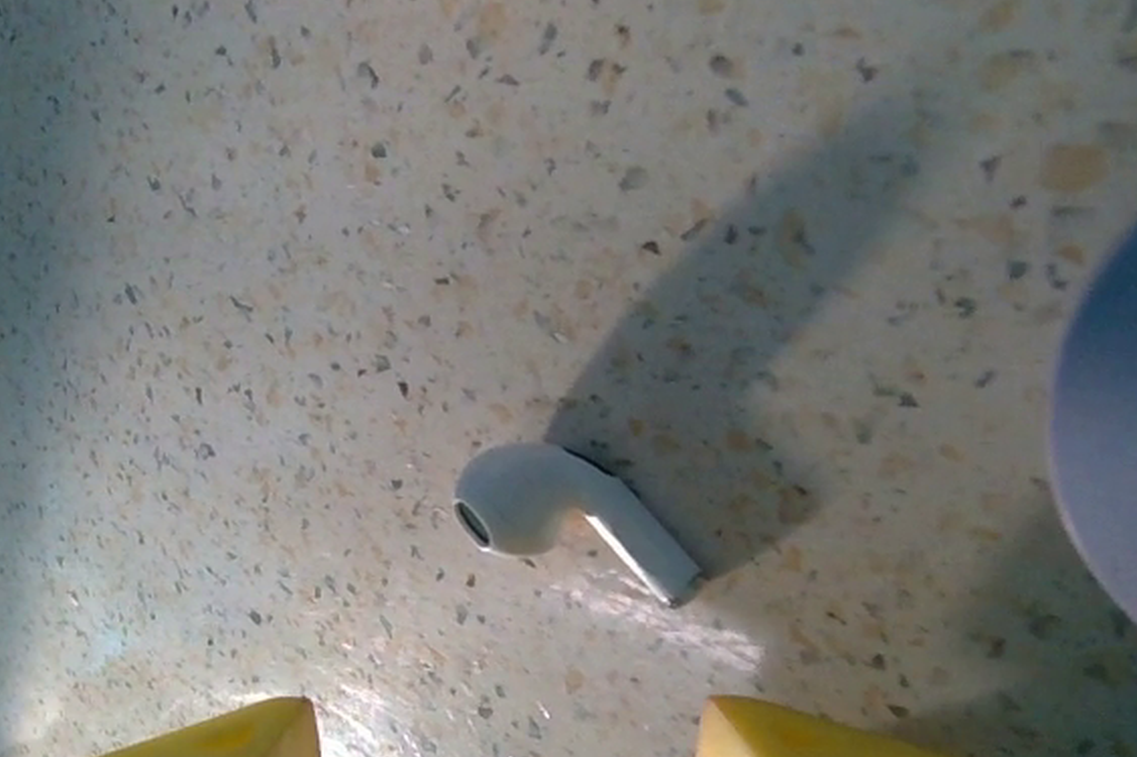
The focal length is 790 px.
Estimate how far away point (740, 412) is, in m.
0.09
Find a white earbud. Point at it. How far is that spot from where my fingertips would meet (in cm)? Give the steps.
Where the fingertips would meet: pixel (507, 737), depth ≈ 9.3 cm
White earbud: pixel (518, 491), depth ≈ 9.8 cm
Ahead = object depth - fingertip depth = 9.8 - 9.3 = 0.5 cm
Right of the fingertips ≈ 0.1 cm
Down from the fingertips ≈ -2.9 cm
Straight-line distance = √(ahead² + right² + down²) = √(0.5² + 0.1² + (-2.9)²) = 2.9 cm
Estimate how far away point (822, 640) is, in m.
0.09
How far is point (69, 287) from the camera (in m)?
0.19
